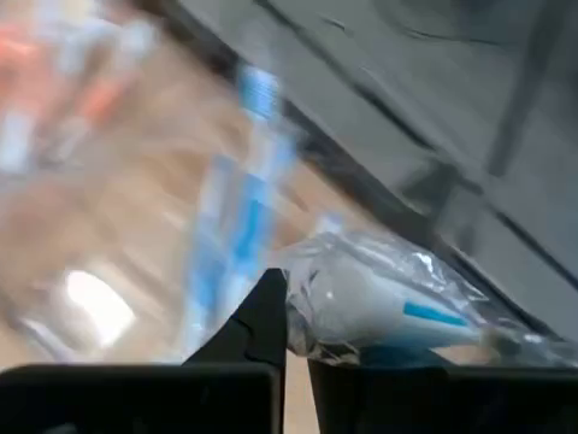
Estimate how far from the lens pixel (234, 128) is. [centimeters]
32.5 centimeters.
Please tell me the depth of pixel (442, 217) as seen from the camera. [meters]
0.400 meters.
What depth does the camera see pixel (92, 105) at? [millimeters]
261 millimeters.
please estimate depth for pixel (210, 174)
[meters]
0.294 meters.
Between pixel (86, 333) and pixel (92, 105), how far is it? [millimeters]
153 millimeters.
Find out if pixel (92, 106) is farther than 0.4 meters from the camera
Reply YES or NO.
NO.
